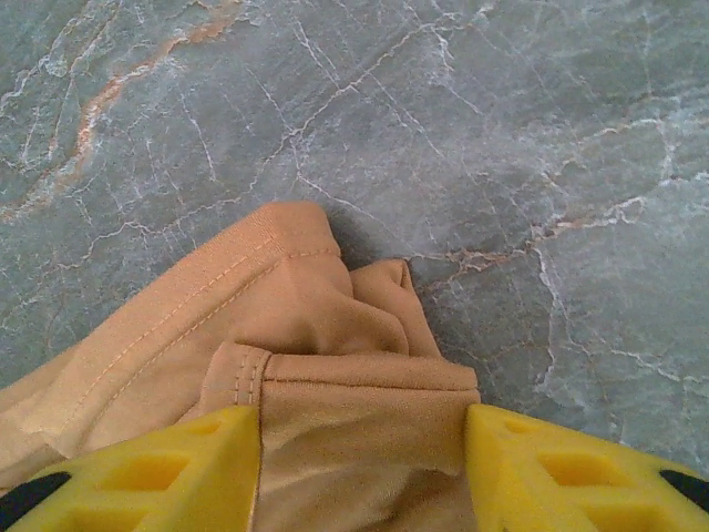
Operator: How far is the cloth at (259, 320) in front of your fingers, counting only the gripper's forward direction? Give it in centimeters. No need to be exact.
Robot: About 2 cm
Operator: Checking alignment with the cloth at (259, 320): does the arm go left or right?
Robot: Left
